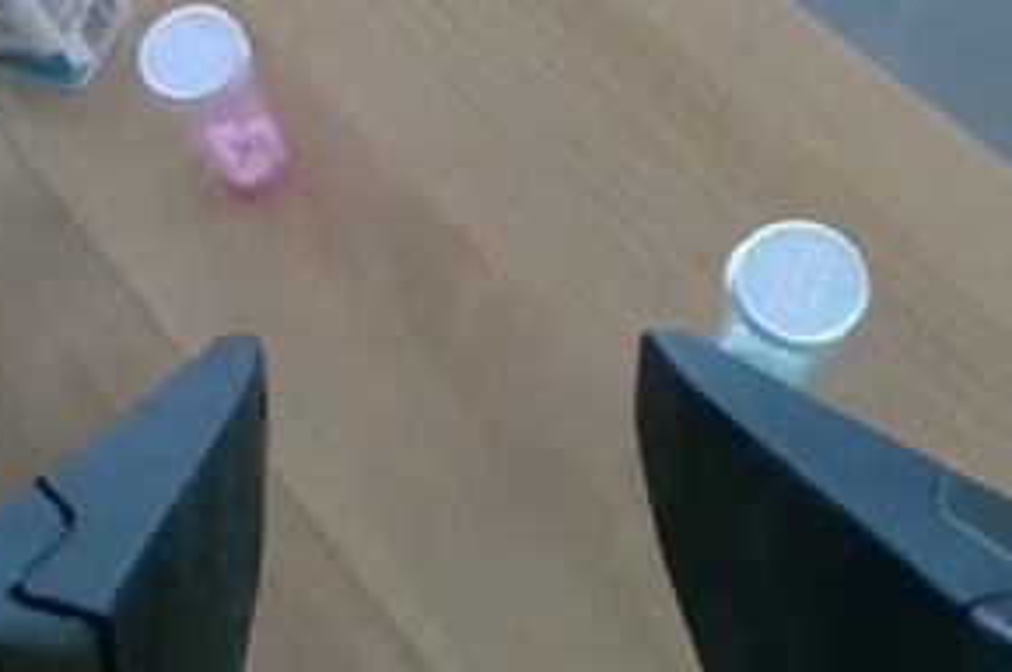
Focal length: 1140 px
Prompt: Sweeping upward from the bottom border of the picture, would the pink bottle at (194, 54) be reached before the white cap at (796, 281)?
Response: no

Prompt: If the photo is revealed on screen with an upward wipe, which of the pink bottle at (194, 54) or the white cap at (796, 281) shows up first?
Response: the white cap

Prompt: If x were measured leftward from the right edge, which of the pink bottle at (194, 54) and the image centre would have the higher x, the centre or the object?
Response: the object

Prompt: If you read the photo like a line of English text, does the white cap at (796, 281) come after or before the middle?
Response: after

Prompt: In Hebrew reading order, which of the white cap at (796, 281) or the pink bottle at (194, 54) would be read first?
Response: the white cap

